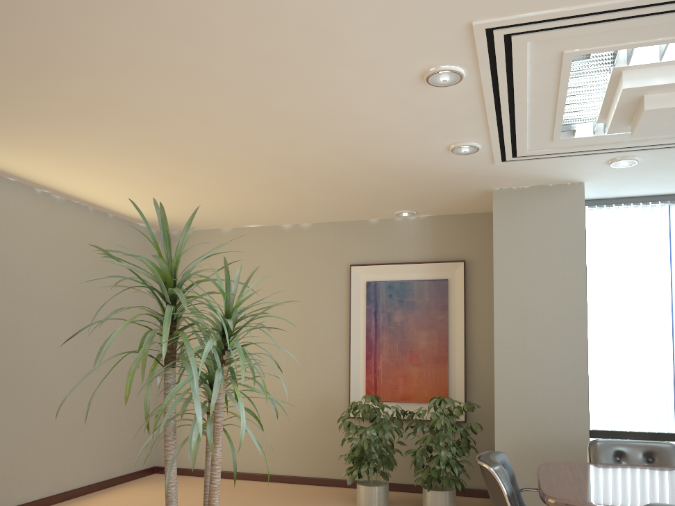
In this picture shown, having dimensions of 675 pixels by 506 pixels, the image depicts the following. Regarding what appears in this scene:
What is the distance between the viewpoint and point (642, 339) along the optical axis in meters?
5.91

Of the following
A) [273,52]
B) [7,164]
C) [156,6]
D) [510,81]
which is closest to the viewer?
[156,6]

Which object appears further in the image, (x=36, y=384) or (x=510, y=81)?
(x=36, y=384)

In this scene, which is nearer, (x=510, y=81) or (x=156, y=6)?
(x=156, y=6)

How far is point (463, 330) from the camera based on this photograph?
652cm

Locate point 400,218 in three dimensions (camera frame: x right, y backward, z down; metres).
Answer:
(0.71, -6.99, -0.39)

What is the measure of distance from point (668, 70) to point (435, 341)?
12.4 feet

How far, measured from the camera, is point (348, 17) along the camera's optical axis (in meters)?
2.99

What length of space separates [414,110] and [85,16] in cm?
198

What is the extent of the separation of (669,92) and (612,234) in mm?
2864

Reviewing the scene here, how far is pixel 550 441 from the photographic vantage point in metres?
5.28

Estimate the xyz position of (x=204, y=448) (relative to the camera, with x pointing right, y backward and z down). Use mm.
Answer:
(-1617, -7230, 2365)

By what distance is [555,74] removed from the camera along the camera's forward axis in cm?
355

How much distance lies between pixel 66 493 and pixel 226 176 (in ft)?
11.6

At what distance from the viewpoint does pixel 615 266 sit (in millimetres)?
6127

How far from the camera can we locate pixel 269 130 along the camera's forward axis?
14.5 ft

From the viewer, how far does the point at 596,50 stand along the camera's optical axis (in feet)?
10.7

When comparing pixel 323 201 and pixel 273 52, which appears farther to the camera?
pixel 323 201

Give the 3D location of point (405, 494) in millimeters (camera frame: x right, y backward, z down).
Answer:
(734, -6334, 2580)

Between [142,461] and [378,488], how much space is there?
10.2ft

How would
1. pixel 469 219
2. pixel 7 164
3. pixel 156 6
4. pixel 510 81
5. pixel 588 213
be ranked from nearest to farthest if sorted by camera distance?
pixel 156 6
pixel 510 81
pixel 7 164
pixel 588 213
pixel 469 219

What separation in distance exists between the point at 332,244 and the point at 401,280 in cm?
94

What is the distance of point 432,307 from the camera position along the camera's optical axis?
6675 millimetres
